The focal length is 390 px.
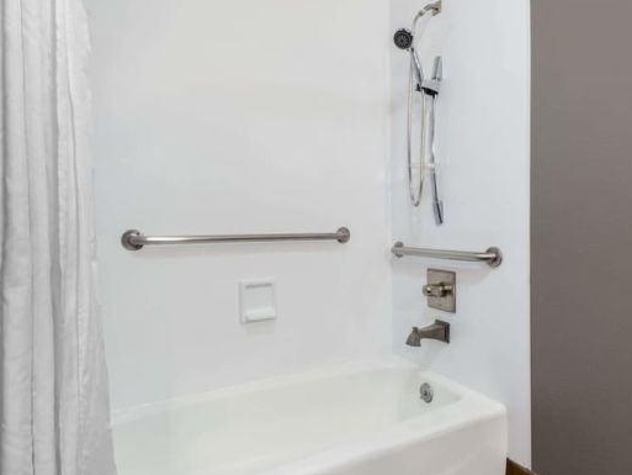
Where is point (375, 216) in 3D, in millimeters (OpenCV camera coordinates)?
(272, -95, 1697)

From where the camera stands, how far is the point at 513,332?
1.16 m

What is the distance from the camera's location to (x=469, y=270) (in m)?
1.31

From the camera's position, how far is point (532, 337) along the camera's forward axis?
43.0 inches

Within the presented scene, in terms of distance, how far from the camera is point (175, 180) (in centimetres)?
137

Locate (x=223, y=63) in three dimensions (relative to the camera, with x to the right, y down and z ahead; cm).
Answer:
(-32, -63, 142)

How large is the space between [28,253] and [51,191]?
0.12m

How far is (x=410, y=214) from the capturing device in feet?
5.23

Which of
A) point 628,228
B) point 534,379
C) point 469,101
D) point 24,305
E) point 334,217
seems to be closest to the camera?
point 24,305

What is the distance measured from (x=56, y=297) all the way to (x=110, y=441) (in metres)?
0.30

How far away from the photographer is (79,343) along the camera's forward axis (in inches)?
29.5

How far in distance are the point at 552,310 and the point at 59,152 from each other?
1.21m

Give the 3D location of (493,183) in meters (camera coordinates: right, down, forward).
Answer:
(0.58, -0.18, 1.21)

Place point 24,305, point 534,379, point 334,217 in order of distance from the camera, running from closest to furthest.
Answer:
point 24,305, point 534,379, point 334,217

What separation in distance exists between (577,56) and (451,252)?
0.68 metres

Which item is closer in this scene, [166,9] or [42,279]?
[42,279]

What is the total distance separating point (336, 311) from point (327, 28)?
45.8 inches

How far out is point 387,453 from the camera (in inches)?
39.1

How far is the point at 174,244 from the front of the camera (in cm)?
137

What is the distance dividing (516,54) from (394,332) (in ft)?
3.86

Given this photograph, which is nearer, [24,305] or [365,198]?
[24,305]

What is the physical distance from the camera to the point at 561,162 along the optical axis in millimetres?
997

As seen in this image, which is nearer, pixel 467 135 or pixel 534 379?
pixel 534 379
